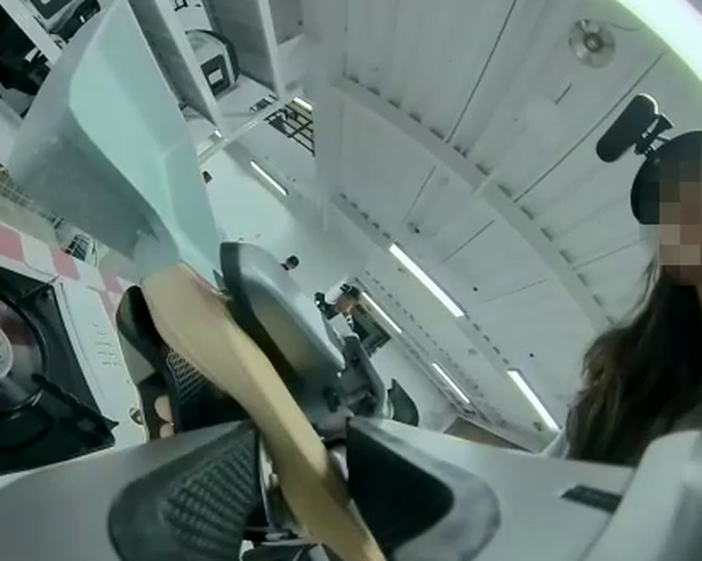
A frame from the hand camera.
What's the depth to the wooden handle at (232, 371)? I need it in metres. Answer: 0.095 metres.
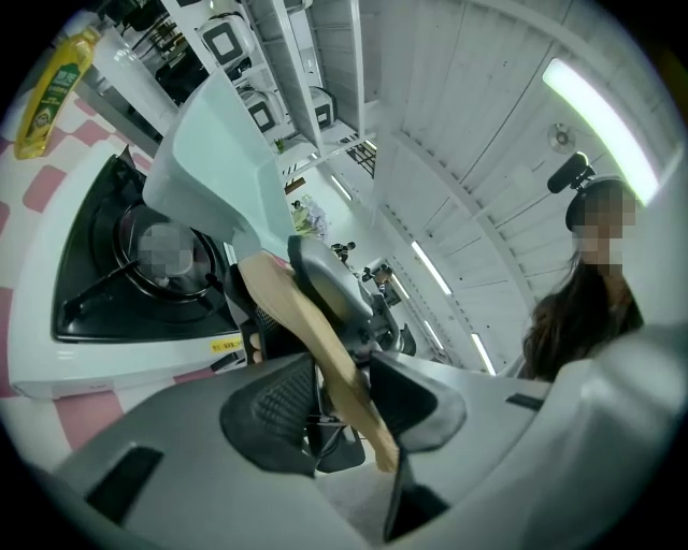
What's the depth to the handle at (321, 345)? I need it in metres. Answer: 0.085 metres.
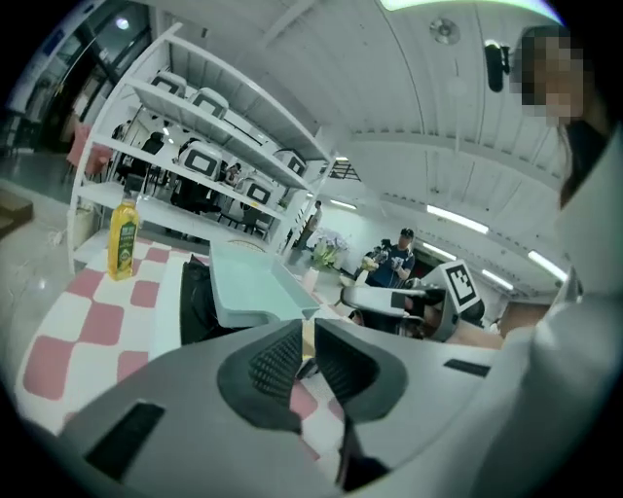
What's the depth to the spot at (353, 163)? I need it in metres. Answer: 2.562 metres.
